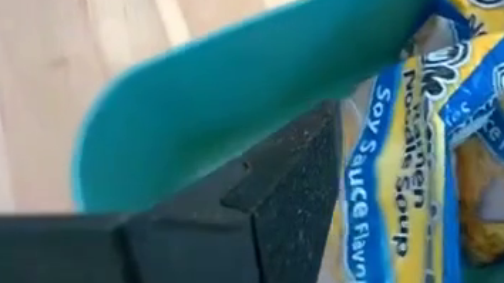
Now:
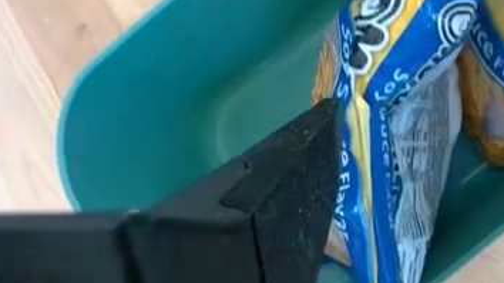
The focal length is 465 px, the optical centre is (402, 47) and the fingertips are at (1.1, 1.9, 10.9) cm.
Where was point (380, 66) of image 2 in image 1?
[452, 95]
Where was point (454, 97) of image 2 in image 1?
[455, 179]
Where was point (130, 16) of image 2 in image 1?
[120, 60]
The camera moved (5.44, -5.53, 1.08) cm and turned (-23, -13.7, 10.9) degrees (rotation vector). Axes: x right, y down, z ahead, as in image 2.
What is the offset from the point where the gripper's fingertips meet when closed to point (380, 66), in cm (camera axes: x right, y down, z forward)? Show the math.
In image 1: (452, 95)
Lens distortion: small
With the camera's turn undone = (452, 95) rotated by (23, 13.7, -10.9) degrees = (566, -122)
Disparity in y = -122 - 66 = -188 px
Pixels from centre = -122 - 47 = -169 px
Depth = (focal length * move down - pixels from centre * move ahead) / disparity = (465 * (-5.53) - (-169) * 1.08) / (-188) = (-2571.45 - (-182.52)) / (-188) = -2388.93 / (-188) = 12.7 cm
Right of the camera = (x - centre x) * depth / focal length = (380 - 402) * 12.7 / 465 = -0.6 cm
Down from the camera = (y - centre y) * depth / focal length = (66 - 47) * 12.7 / 465 = 0.5 cm
Offset = (right, down, depth) - fingertips = (-0.6, 0.5, 12.7) - (1.1, 1.9, 10.9) = (-1.7, -1.4, 1.8) cm
Between the fingers? no
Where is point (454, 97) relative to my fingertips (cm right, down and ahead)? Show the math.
In image 1: (455, 179)
Lens distortion: small
With the camera's turn undone = (455, 179) rotated by (23, 13.7, -10.9) degrees = (578, -33)
Disparity in y = -33 - 97 = -130 px
Pixels from centre = -33 - 47 = -80 px
Depth = (focal length * move down - pixels from centre * move ahead) / disparity = (465 * (-5.53) - (-80) * 1.08) / (-130) = (-2571.45 - (-86.4)) / (-130) = -2485.05 / (-130) = 19.1 cm
Right of the camera = (x - centre x) * depth / focal length = (454 - 402) * 19.1 / 465 = 2.1 cm
Down from the camera = (y - centre y) * depth / focal length = (97 - 47) * 19.1 / 465 = 2.1 cm
Offset = (right, down, depth) - fingertips = (2.1, 2.1, 19.1) - (1.1, 1.9, 10.9) = (1.0, 0.2, 8.2) cm
Between the fingers? no
